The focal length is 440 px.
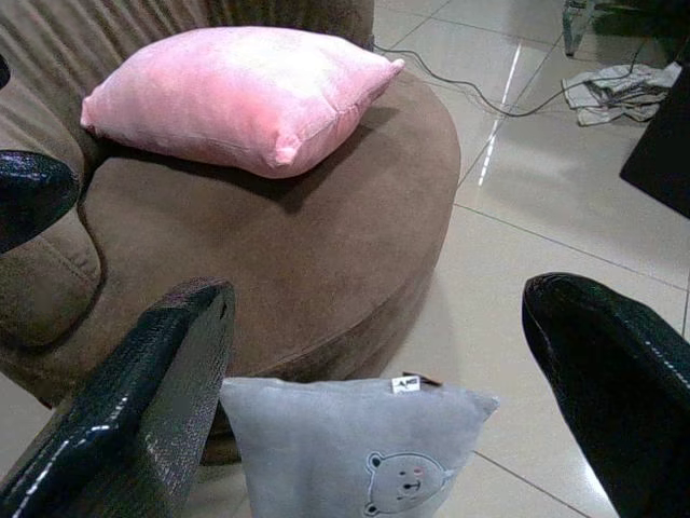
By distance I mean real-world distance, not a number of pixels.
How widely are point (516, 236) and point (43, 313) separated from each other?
0.97m

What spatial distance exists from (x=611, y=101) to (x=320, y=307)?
1.37m

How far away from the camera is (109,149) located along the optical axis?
686 millimetres

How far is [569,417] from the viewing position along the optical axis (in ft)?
0.29

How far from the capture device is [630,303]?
0.249 ft

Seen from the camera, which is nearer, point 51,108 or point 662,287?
point 51,108

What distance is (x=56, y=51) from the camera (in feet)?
1.98

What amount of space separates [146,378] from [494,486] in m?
0.81

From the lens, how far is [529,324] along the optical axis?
10.1 centimetres

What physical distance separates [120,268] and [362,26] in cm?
62.9

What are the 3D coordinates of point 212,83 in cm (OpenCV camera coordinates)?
(-14.6, -19.2, 49.8)

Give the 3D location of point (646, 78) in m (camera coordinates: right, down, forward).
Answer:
(0.936, -0.537, 1.345)

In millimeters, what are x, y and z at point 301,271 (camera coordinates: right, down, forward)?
(-47, 21, 512)

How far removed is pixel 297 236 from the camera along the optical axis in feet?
1.75

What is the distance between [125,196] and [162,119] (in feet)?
0.44

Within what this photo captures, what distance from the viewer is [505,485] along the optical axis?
2.389 ft

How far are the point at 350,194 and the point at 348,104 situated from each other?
113 millimetres

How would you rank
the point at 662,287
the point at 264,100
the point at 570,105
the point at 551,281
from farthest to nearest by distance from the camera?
the point at 570,105 > the point at 662,287 > the point at 264,100 > the point at 551,281

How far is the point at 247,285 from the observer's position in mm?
499

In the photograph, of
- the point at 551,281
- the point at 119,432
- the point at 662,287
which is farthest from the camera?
the point at 662,287

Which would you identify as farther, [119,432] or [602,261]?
[602,261]

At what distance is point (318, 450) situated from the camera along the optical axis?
1.441 feet

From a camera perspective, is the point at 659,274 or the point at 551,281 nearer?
the point at 551,281
